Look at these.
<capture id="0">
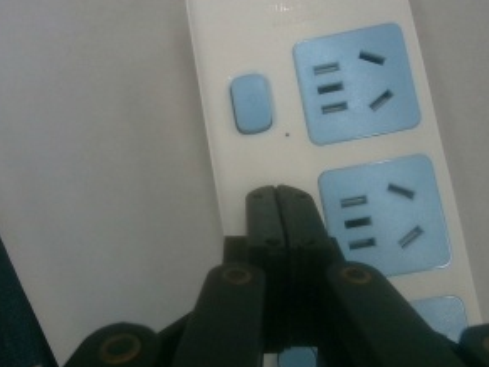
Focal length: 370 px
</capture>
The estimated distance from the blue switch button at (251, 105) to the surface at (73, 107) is 8 cm.
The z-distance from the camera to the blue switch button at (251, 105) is 11 cm.
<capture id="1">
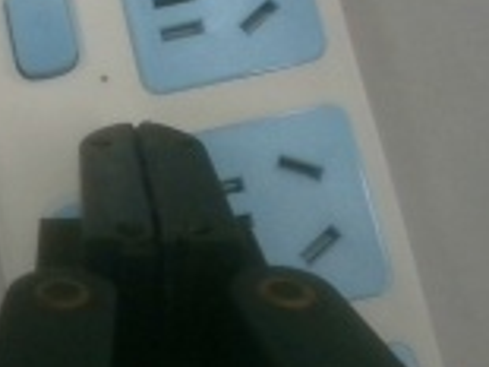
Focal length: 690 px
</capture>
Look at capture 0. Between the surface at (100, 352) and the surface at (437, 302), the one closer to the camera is the surface at (100, 352).
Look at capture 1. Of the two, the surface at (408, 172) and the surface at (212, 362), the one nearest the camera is the surface at (212, 362).
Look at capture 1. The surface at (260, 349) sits 7 cm from the camera.
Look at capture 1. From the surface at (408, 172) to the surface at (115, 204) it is 9 cm.
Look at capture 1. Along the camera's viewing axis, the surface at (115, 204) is 8 cm out.
